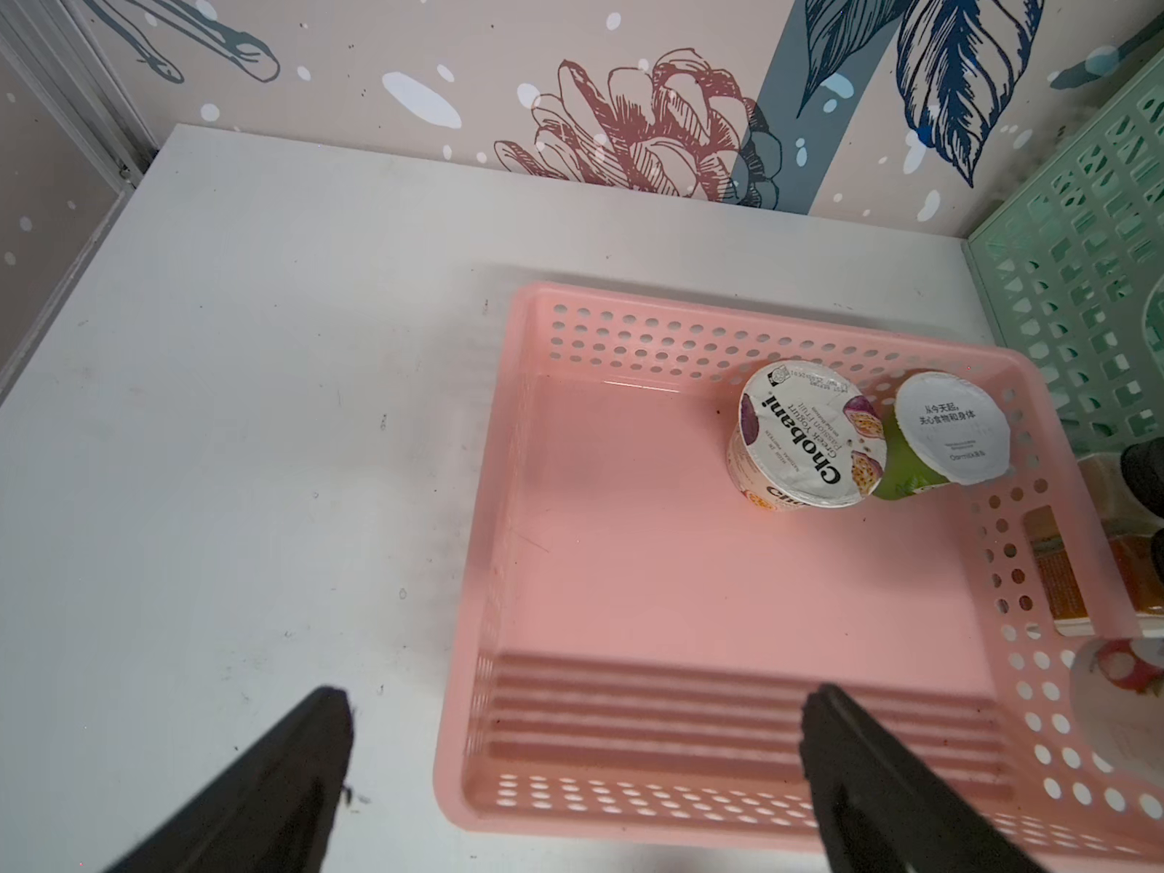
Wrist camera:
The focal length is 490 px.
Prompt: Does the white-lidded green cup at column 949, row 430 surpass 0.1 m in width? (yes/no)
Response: no

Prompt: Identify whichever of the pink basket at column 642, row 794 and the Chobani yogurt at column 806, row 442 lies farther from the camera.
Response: Chobani yogurt

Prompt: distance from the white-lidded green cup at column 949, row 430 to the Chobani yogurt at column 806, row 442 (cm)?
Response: 8.8

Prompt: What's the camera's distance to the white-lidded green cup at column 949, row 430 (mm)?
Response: 300

